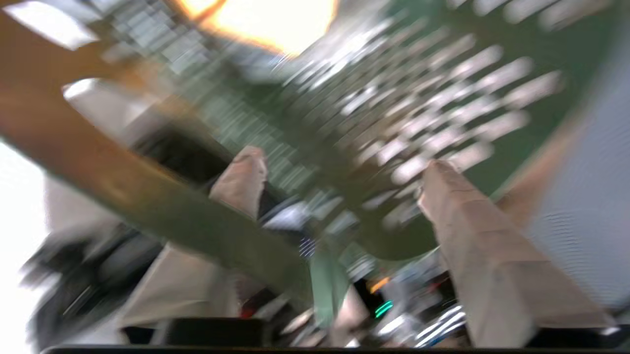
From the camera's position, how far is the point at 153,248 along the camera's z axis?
0.276m

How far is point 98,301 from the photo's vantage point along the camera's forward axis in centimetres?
26.4

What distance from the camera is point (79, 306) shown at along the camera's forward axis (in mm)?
268
